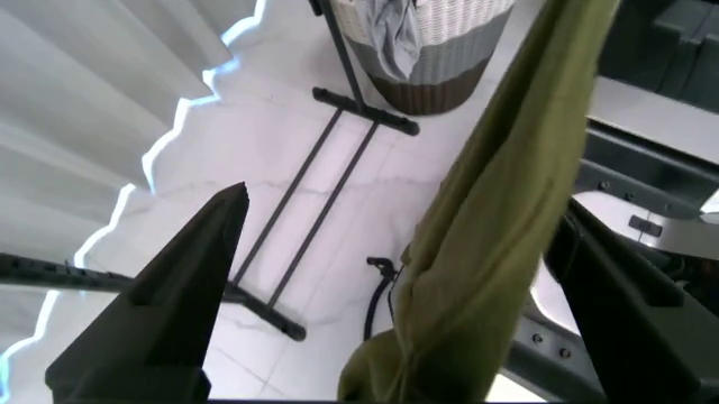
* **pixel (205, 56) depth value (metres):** 1.36
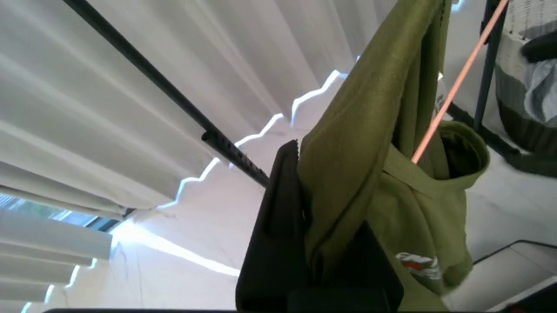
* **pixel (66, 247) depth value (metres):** 1.47
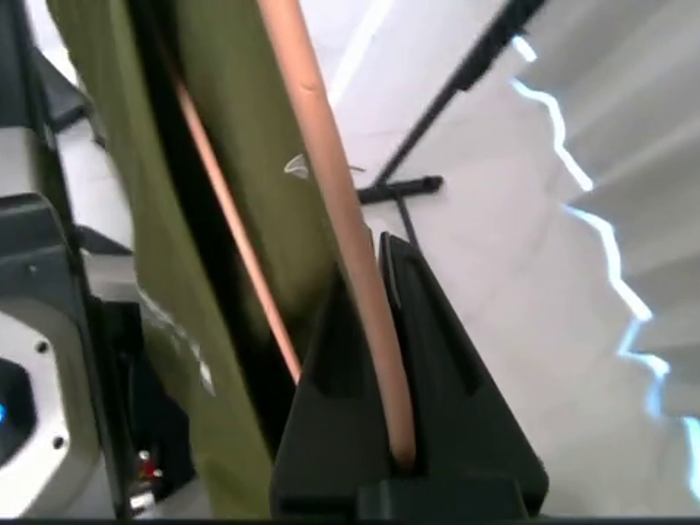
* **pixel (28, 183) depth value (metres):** 0.31
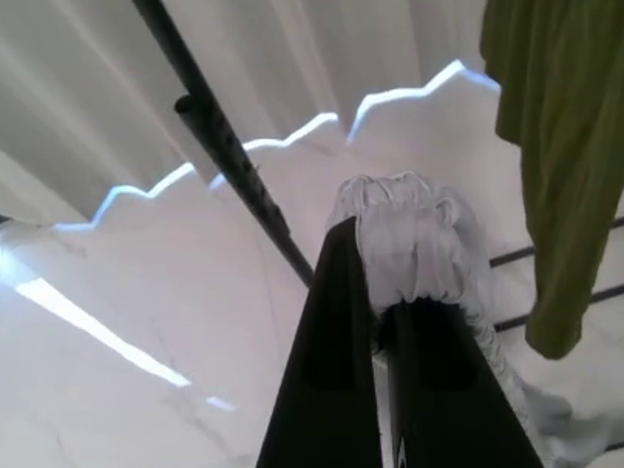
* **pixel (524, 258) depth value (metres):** 1.09
